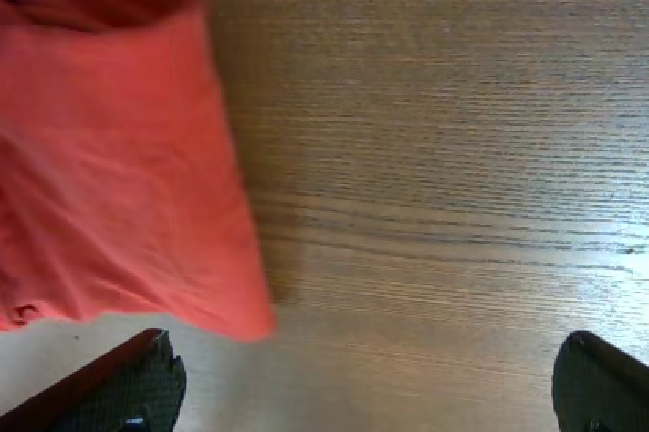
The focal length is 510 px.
Input: Which way and how far, horizontally and vertically, to line the fingers up with the orange-red cloth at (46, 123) in cm? No need to be exact. Just the number. Count right and down as positive.
Output: [-11, -2]
Input: How far must you still advance to be level with the orange-red cloth in cm? No need to be exact. Just the number.
Output: 10
